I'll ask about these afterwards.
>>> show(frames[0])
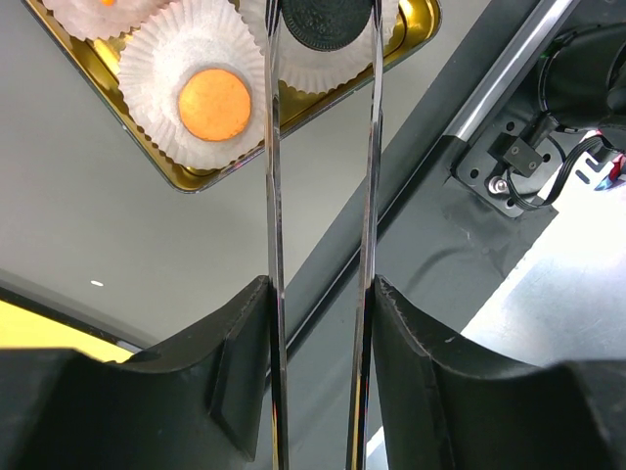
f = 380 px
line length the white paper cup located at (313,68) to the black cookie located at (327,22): 8.9 centimetres
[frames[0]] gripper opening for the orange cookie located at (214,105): 4.3 centimetres
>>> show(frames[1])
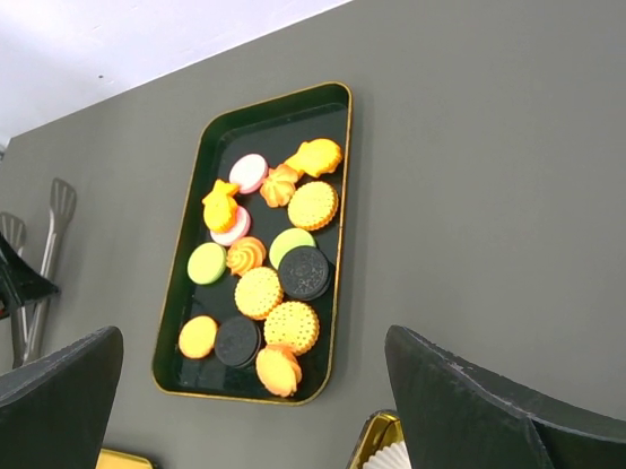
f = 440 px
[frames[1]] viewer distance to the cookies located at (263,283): 39.8 centimetres
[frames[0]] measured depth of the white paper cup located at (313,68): 22.3 centimetres
